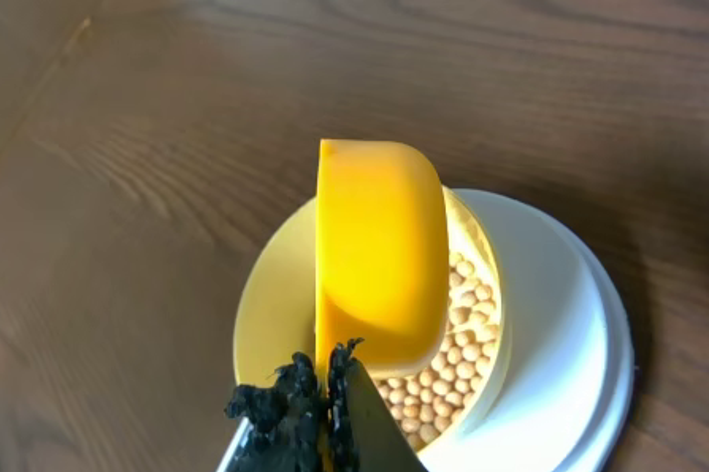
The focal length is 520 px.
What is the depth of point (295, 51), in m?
0.454
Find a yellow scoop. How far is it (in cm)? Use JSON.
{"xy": [381, 213], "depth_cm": 11.2}
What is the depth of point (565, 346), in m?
0.191
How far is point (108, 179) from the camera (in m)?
0.552
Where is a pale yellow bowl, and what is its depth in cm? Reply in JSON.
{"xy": [275, 320], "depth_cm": 24.2}
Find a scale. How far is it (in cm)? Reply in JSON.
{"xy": [522, 460], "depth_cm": 18.4}
